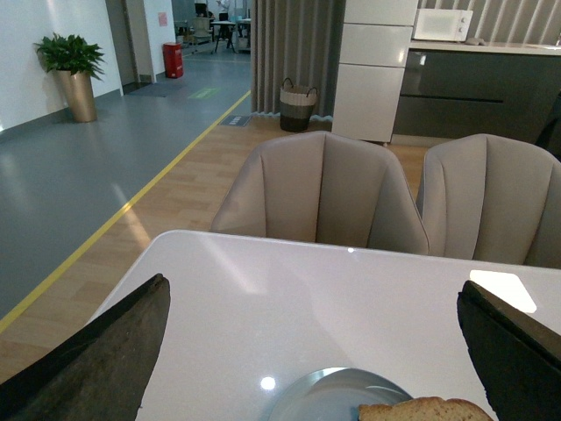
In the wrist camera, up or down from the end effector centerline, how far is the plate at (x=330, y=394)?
Estimate: 345 millimetres down.
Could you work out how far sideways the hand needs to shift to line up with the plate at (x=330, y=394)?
About 54 millimetres to the right, I think.
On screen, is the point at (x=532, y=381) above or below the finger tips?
In the shot, the point at (x=532, y=381) is below the finger tips.
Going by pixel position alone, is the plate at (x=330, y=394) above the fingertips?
No.
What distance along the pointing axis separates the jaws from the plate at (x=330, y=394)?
About 190 millimetres.
